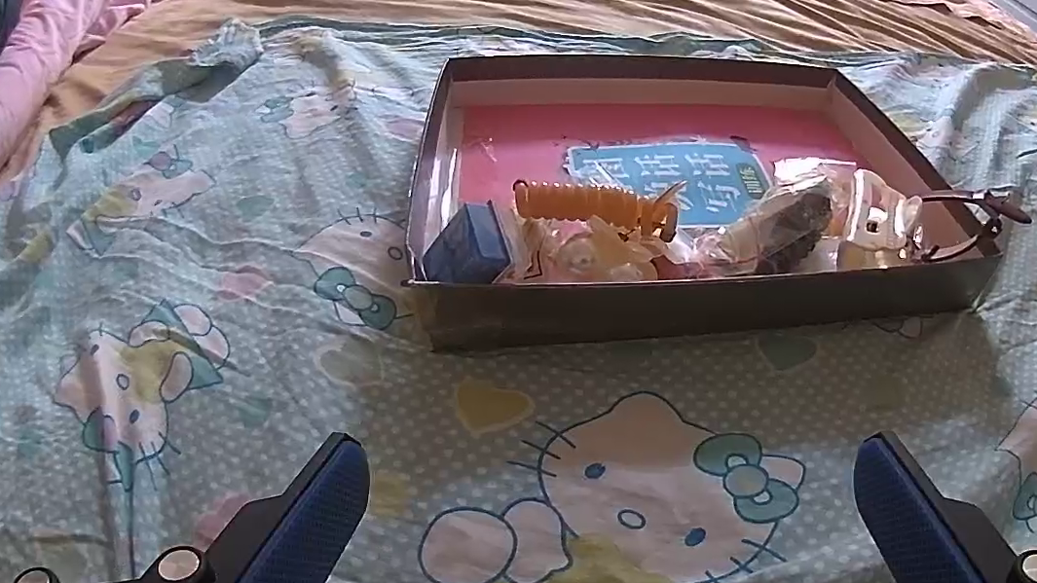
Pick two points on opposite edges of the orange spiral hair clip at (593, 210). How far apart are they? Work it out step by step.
Actual size ~ 7.2 cm
Edge pixels: (516, 210), (677, 211)
Size in pixels = sqrt((677 - 516)**2 + (211 - 210)**2) = 161 px
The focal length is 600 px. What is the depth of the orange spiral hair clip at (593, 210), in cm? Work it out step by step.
Distance from the camera = focal length * actual size / size in pixels = 600 * 7.2 / 161 = 26.8 cm
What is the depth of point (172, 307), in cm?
24.7
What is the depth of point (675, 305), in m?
0.250
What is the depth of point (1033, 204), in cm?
37.7
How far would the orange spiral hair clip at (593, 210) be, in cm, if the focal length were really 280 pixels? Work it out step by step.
Distance from the camera = focal length * actual size / size in pixels = 280 * 7.2 / 161 = 12.5 cm
